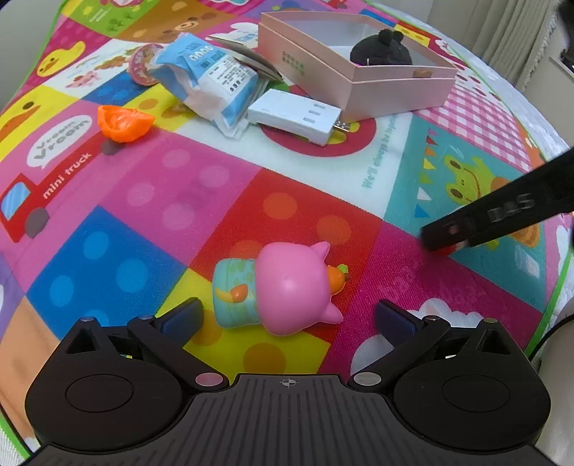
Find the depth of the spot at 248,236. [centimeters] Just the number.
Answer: 17.2
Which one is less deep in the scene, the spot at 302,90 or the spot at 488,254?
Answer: spot at 488,254
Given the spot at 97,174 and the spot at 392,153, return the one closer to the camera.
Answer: spot at 97,174
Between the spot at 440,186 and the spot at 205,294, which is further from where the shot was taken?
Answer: spot at 440,186
